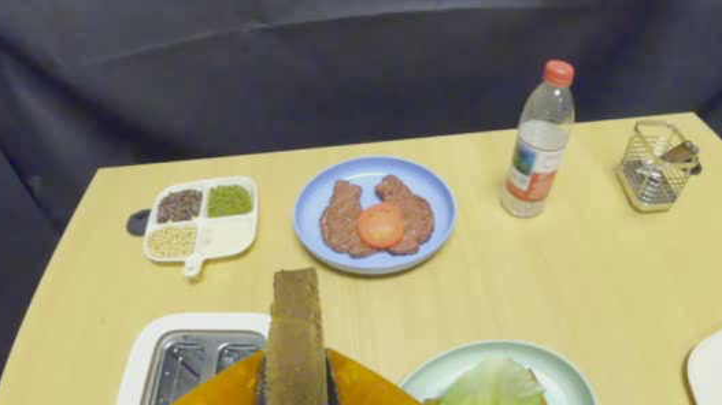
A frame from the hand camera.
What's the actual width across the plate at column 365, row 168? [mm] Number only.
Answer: 205
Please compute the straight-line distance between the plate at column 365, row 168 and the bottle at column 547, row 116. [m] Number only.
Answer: 0.274
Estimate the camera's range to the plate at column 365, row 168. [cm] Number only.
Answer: 62.7
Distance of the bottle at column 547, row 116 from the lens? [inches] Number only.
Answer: 17.2
